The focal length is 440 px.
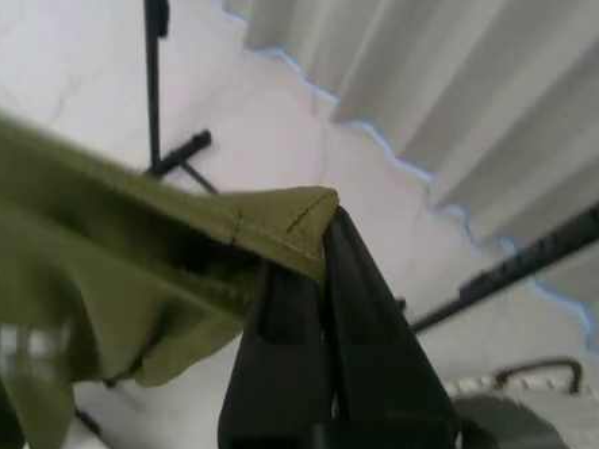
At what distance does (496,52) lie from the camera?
3.484ft

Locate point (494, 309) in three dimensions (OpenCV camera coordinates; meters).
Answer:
(0.543, 0.237, 1.254)

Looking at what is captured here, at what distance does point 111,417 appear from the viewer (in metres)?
0.87

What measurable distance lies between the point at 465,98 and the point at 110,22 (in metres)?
1.14

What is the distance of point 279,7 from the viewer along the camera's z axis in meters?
1.39

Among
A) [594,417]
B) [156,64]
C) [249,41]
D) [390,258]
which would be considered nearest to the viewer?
[594,417]

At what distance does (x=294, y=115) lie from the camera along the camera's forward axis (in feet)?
4.64

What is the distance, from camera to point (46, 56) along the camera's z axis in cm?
127.2

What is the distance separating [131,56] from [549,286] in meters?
1.45

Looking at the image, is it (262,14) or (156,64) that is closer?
(156,64)

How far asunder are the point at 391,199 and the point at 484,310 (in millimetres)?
407

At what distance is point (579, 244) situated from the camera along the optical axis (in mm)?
523

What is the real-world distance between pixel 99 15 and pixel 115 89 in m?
0.34

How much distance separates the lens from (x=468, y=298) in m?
0.69

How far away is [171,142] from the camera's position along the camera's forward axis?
1.24 m

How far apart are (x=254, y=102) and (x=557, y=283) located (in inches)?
41.43

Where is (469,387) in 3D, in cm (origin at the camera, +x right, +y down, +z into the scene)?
(24.7, 23.7, 64.8)

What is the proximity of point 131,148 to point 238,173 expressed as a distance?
30.7 cm

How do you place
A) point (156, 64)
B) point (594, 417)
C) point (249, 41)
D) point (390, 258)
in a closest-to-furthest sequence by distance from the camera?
point (594, 417) < point (156, 64) < point (390, 258) < point (249, 41)

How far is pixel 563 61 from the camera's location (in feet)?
3.12

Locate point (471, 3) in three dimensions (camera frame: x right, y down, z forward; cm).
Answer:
(40.4, -52.2, 104.2)

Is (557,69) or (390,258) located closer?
(557,69)
